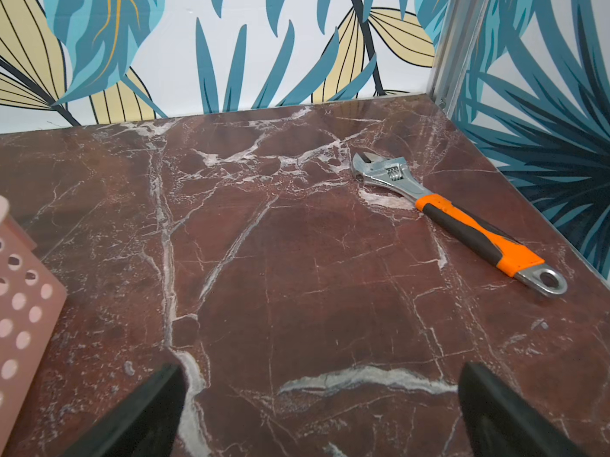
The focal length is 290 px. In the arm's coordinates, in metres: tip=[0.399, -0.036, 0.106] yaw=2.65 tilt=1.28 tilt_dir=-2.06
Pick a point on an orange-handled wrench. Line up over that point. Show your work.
Orange-handled wrench: pixel (452, 211)
Where the gripper would land: (319, 445)
Error right in the image ≈ 0.114 m
Error up in the image ≈ 0.154 m
Image right, in the arm's axes = (cos(yaw), sin(yaw)) = (cos(2.65), sin(2.65)) = (-0.882, 0.472)
Image up, in the arm's axes = (-sin(yaw), cos(yaw)) = (-0.472, -0.882)
Move = error right × image right + error up × image up = 0.114 × (-0.882, 0.472) + 0.154 × (-0.472, -0.882) = (-0.173, -0.082) m
Goal = tip + move = (0.399, -0.036) + (-0.173, -0.082) = (0.226, -0.118) m
Length of the move = √((-0.173)² + (-0.082)²) = 0.191 m
Lined up already (within 0.02 m)? 0.191 ≥ 0.02, so no
